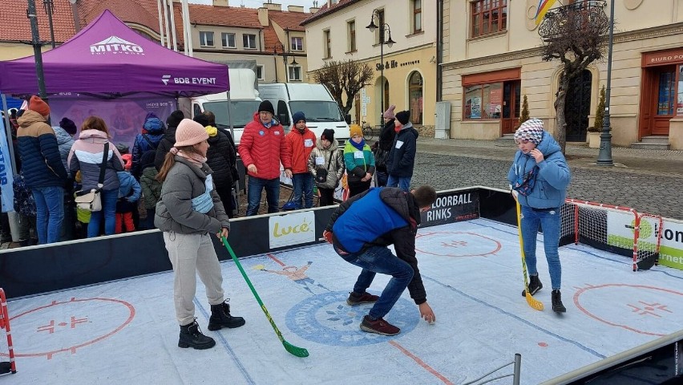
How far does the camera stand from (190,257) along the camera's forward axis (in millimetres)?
3730

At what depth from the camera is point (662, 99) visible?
57.6 feet

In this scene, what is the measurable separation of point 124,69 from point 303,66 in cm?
4268

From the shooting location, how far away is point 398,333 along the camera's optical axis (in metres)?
4.04

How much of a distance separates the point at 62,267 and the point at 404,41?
26.9 metres

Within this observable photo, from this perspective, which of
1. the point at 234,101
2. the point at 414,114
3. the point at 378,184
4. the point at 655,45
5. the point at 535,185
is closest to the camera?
the point at 535,185

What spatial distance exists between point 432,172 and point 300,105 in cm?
438

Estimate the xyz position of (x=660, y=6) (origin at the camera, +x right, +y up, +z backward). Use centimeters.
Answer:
(1090, 635, -1659)

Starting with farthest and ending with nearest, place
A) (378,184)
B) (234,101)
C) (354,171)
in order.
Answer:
(234,101), (378,184), (354,171)

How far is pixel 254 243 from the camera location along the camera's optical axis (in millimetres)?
6289

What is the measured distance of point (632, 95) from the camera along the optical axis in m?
17.8

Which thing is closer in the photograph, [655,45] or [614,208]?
[614,208]

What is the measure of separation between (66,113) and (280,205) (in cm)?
478

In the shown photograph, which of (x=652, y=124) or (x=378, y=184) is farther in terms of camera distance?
(x=652, y=124)

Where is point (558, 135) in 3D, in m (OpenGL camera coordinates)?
(7.15, 1.89, -15.98)

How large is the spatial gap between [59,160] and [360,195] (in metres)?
3.95

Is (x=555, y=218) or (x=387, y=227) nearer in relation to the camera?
(x=387, y=227)

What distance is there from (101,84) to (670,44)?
17652 millimetres

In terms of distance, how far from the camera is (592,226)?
6305 millimetres

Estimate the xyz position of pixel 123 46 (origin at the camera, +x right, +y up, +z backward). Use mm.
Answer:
(-3437, 2310, -7660)

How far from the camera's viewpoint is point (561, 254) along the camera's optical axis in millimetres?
6133

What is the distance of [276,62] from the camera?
153ft

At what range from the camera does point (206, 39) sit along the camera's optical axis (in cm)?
4412
